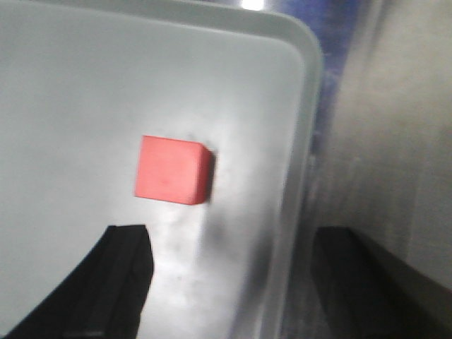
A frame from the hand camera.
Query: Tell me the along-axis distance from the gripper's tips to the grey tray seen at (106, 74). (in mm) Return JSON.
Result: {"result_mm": 155}
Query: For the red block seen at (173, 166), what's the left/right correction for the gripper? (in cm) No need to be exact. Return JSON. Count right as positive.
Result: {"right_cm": -3}
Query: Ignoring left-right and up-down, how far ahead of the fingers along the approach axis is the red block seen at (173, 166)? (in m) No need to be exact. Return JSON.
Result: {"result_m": 0.08}
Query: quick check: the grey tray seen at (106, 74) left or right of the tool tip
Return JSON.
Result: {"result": "left"}
